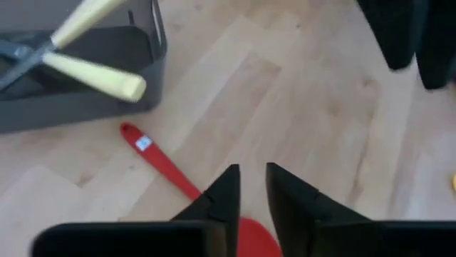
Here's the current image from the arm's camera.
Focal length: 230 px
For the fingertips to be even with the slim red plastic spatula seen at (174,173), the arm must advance 0.094 m.
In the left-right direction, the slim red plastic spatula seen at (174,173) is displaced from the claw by 0.062 m left.
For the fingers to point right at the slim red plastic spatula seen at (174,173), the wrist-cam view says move down.
